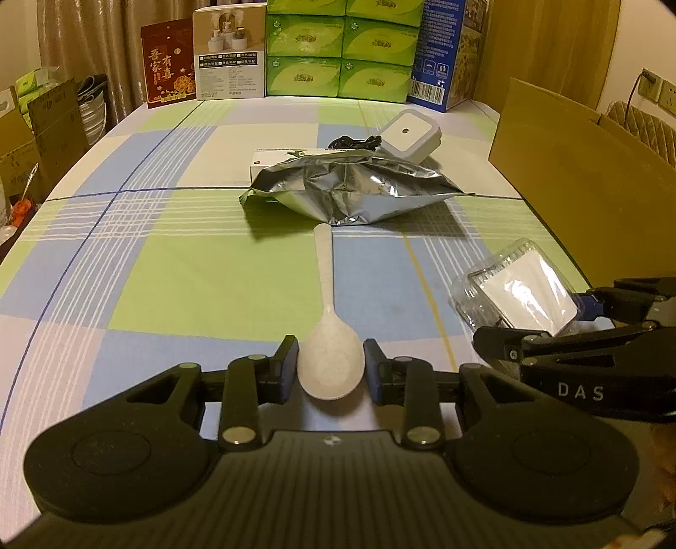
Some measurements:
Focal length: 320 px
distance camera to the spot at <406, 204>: 23.9 centimetres
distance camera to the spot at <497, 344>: 15.1 centimetres
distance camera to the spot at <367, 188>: 24.0 centimetres
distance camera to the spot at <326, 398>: 14.4 centimetres
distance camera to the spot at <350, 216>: 25.3 centimetres
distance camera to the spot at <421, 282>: 21.7 centimetres
